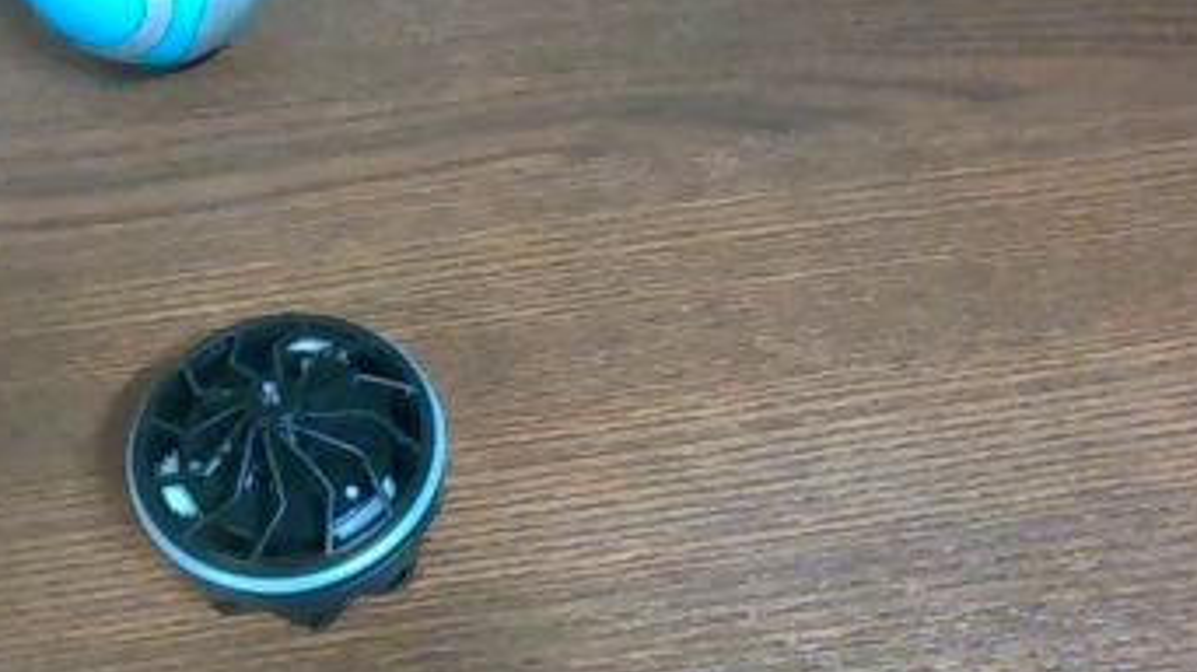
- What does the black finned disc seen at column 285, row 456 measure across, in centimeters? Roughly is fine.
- About 5 cm
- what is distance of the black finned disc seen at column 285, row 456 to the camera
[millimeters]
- About 185 mm
